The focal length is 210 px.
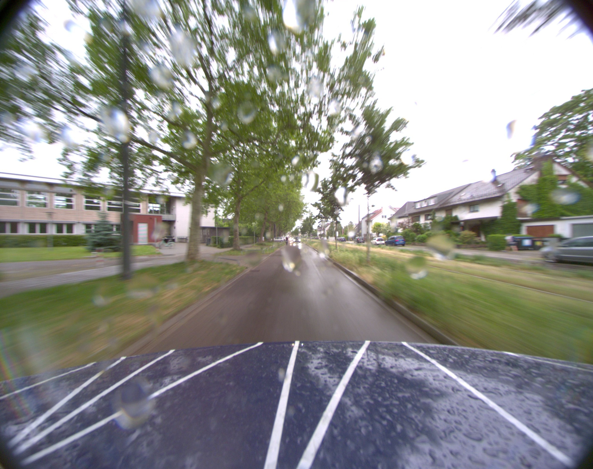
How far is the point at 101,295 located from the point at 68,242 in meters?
23.6

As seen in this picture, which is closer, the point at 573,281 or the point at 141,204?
the point at 573,281

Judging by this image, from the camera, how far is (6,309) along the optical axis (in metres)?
4.47

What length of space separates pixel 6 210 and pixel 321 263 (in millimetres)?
38530

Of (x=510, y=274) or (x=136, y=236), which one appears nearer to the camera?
(x=510, y=274)

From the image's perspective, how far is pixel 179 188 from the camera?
18.3 m

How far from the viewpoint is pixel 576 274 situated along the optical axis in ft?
26.2

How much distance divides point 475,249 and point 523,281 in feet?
68.4

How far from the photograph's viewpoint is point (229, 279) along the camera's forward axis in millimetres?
7987

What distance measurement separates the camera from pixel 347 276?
8215 millimetres

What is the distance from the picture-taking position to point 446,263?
1292 cm

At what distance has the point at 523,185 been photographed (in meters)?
24.4

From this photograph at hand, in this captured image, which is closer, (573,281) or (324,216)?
(573,281)

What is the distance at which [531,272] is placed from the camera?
9566 mm

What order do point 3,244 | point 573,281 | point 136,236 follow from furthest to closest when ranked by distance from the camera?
point 136,236 → point 3,244 → point 573,281

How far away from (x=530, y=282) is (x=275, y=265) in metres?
10.5

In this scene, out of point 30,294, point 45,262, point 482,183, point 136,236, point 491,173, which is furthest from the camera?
point 482,183

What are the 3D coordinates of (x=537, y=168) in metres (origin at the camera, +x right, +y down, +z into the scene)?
(28.40, -8.05, 24.61)

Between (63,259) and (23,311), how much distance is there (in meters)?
14.4

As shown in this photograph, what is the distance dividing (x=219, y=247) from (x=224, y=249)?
1.88 metres

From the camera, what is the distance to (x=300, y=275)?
9.10 metres

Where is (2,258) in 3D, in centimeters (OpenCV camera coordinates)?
(-1962, 146, 1385)

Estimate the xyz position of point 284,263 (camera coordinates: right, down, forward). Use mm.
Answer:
(-780, 1658, 12825)
